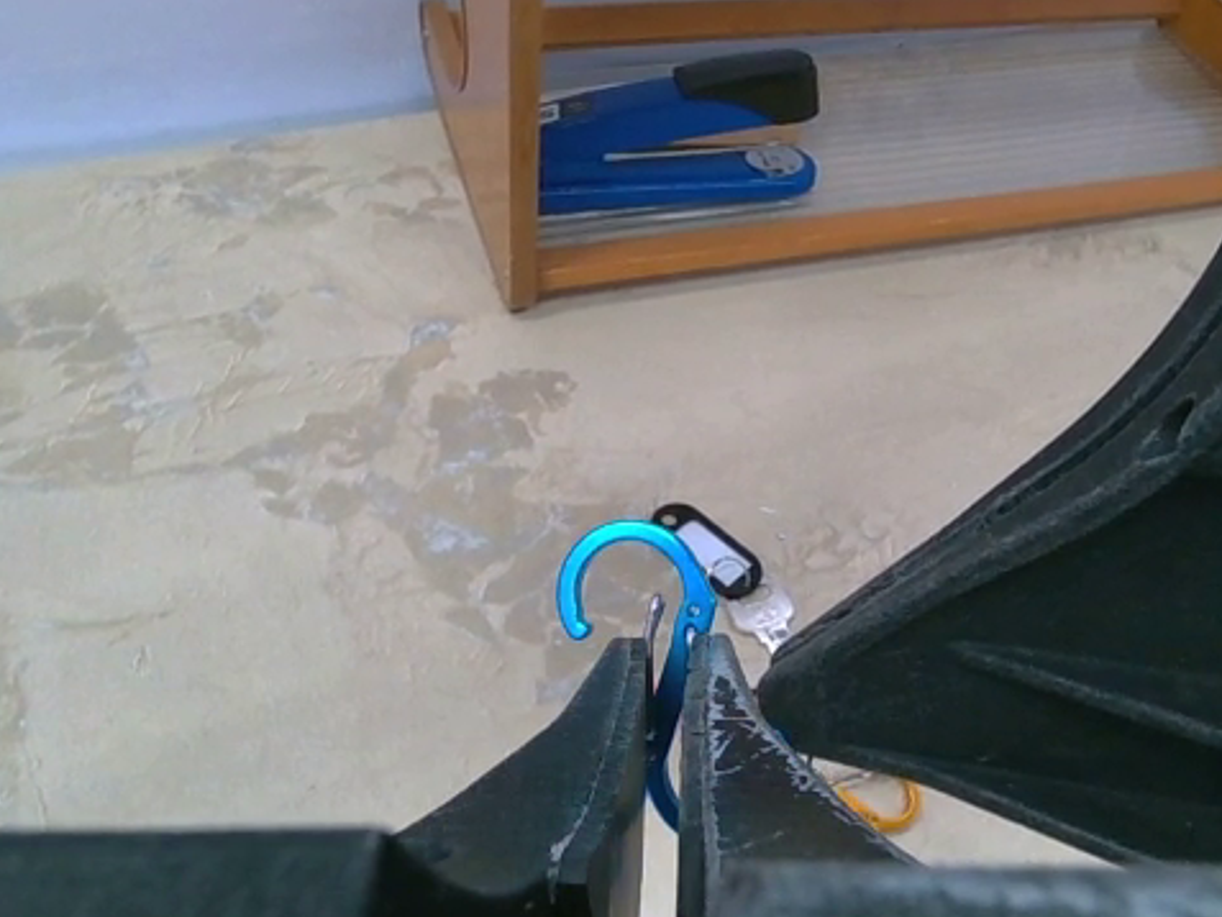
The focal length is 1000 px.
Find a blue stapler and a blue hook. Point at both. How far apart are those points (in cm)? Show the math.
Blue stapler: pixel (621, 149), depth ~ 44.7 cm
Blue hook: pixel (695, 618), depth ~ 14.5 cm
Gap across the image ~ 17.8 cm
Depth gap = 44.7 - 14.5 = 30.2 cm
Distance = sqrt(gap across the image**2 + depth gap**2) = sqrt(17.8**2 + 30.2**2) = 35.1 cm
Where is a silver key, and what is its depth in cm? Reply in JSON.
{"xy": [762, 613], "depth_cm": 36.6}
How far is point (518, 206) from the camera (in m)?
0.370
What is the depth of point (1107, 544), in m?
0.129
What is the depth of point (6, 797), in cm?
29.0
